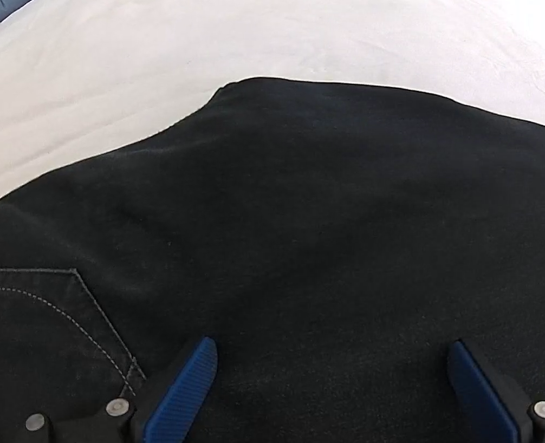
[request] Please determine how far apart the surface at (175, 299) and the white bed sheet at pixel (224, 26) are. [mm]
[reply] About 236 mm.
[request] Give the depth of the white bed sheet at pixel (224, 26) relative to the camera. [mm]
[reply] About 252 mm from the camera.
[request] How far back from the surface at (329, 401) is the surface at (286, 254) along the optical axis? [mm]
[reply] The surface at (286, 254) is 29 mm farther back.
[request] Taking depth into account, what's the distance between the surface at (474, 251) and the surface at (286, 254)? [mm]
[reply] Approximately 81 mm.
[request] What's the depth of the surface at (119, 207) in this frame? [mm]
[reply] Looks like 145 mm.
